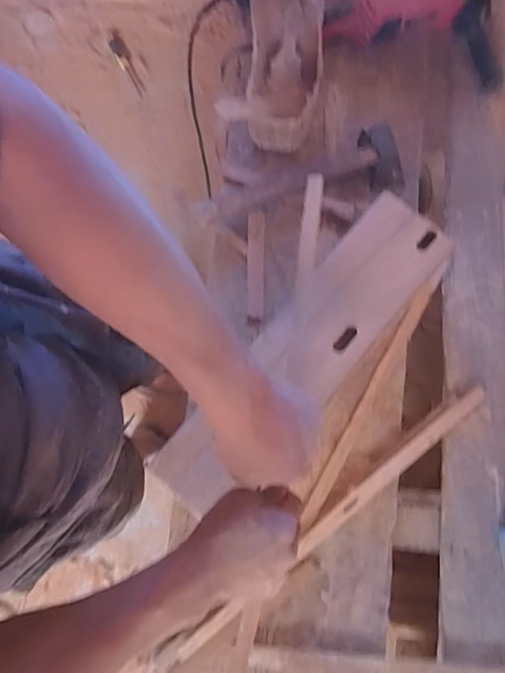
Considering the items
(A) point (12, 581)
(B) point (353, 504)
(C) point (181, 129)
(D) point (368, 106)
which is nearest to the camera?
(A) point (12, 581)

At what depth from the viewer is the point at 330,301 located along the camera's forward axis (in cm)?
56.5

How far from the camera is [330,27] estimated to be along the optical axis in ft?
2.517

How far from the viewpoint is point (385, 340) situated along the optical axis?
0.662m

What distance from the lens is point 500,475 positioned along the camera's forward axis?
59.9cm

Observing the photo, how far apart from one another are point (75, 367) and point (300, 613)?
0.429m

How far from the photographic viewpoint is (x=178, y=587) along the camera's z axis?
0.373 meters

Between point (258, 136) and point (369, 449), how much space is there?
49.7 centimetres

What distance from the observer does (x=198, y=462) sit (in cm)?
53.3

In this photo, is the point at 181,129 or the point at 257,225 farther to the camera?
the point at 181,129

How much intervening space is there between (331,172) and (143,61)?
54.85 inches

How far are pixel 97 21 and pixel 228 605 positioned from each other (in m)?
2.073

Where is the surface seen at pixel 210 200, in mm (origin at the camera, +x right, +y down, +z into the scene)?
(-58, -198, 718)

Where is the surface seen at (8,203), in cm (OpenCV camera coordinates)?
(-12.5, -6.8, 26.0)

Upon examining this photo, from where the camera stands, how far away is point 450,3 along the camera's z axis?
74.2cm

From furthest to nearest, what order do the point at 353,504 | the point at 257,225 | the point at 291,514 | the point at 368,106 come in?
the point at 368,106 → the point at 257,225 → the point at 353,504 → the point at 291,514

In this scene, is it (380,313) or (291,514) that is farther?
(380,313)

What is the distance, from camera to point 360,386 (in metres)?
0.651

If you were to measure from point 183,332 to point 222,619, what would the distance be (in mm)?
433

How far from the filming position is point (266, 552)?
1.288ft

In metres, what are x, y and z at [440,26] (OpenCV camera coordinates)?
(0.324, -0.522, 0.799)

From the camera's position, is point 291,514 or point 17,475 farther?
point 291,514

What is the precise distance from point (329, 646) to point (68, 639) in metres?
0.370
